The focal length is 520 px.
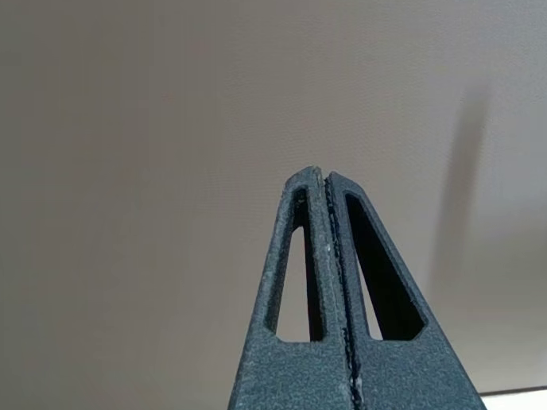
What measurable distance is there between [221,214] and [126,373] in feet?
1.117

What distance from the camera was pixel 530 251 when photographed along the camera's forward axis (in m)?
0.607

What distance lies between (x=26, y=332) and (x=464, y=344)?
0.597 metres

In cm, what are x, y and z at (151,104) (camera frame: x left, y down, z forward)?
(11.1, -9.1, 46.8)

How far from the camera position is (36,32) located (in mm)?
423

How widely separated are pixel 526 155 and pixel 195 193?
339 millimetres

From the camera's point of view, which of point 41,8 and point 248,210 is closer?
point 41,8

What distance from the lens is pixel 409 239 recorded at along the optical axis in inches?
23.10

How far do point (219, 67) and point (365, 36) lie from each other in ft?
0.417

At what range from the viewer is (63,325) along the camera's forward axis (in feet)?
2.198

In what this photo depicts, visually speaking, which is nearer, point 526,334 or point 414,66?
point 414,66

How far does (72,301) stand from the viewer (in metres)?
0.638

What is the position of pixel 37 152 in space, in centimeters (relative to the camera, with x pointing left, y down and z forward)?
(22.8, -5.1, 49.7)

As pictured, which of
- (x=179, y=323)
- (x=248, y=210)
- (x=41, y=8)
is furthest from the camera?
(x=179, y=323)

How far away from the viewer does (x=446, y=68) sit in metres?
0.454

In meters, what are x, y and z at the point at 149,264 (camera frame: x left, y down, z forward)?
(0.145, 0.069, 0.600)

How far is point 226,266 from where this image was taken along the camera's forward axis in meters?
0.605

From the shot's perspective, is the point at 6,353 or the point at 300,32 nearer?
the point at 300,32

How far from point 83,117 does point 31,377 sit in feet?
1.515

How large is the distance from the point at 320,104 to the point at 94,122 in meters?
0.210

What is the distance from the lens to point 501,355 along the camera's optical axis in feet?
2.459

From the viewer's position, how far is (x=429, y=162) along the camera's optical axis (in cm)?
51.8

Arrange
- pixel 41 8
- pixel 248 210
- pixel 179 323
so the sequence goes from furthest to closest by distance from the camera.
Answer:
pixel 179 323 → pixel 248 210 → pixel 41 8
